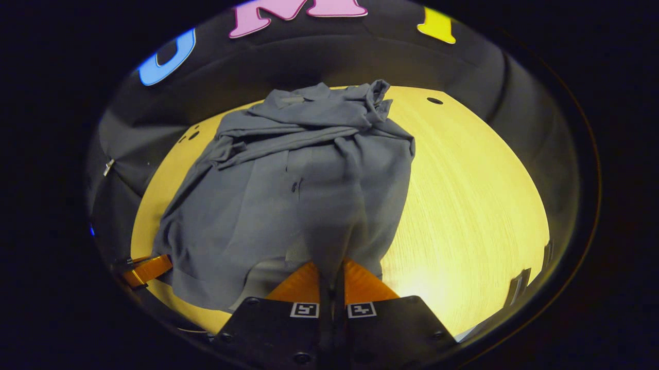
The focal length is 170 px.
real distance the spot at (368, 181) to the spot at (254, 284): 19.6 cm.
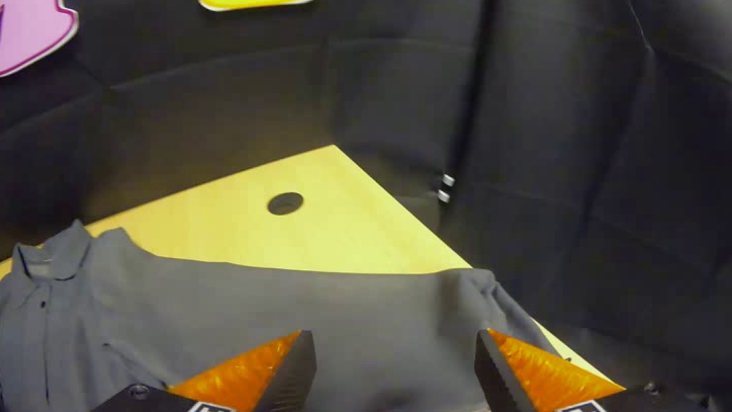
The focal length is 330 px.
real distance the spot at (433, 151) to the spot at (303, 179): 29.7 cm.
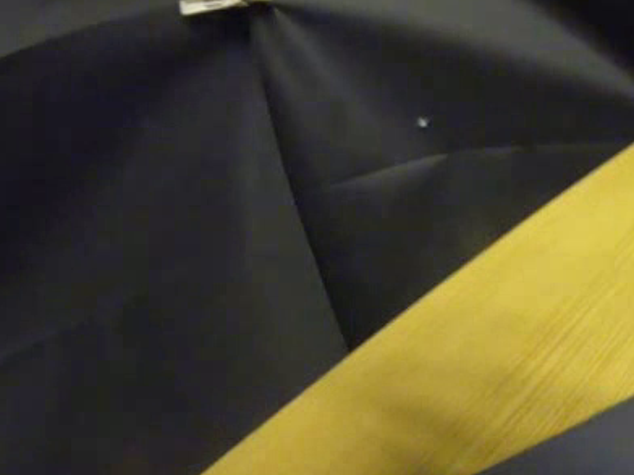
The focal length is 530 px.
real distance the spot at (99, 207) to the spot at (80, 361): 17.4 cm.
